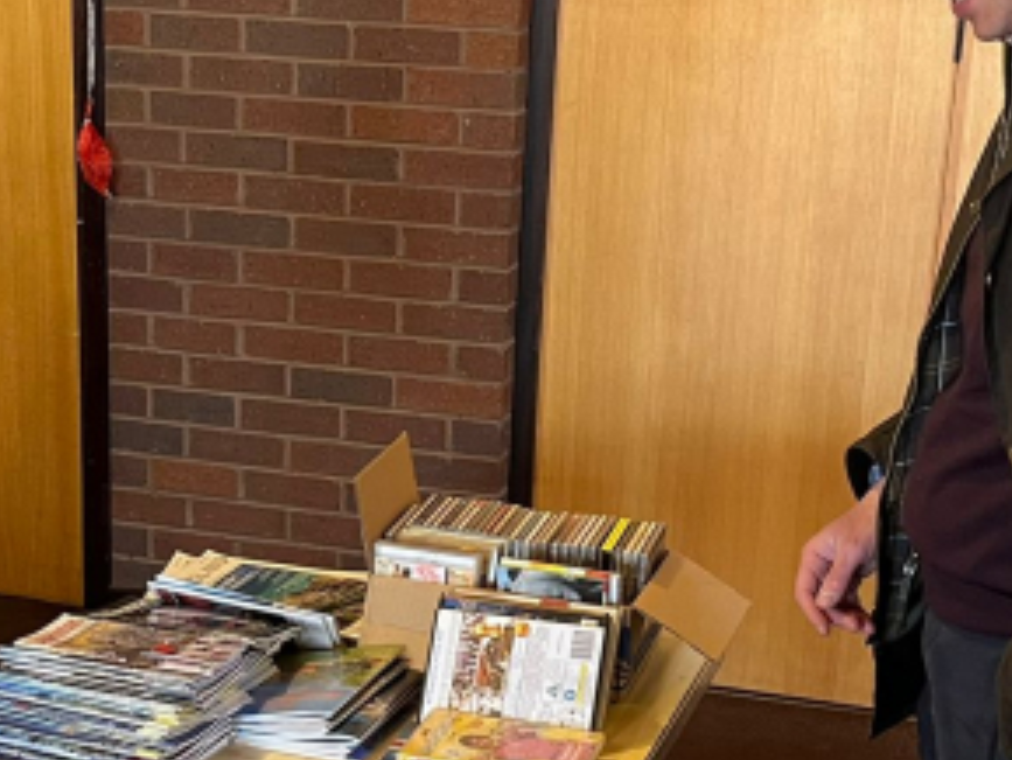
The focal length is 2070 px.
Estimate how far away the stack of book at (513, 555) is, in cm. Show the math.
Edge pixels: (385, 530), (659, 568)
Actual size ≈ 31.2 cm
Apparent size = √((659 − 385)² + (568 − 530)²) = 277 px
Depth = focal length × actual size / apparent size = 2070 × 31.2 / 277 = 233.2 cm
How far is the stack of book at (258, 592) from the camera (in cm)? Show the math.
Edge pixels: (148, 584), (362, 614)
Actual size ≈ 24.4 cm
Apparent size = √((362 − 148)² + (614 − 584)²) = 216 px
Depth = focal length × actual size / apparent size = 2070 × 24.4 / 216 = 233.8 cm
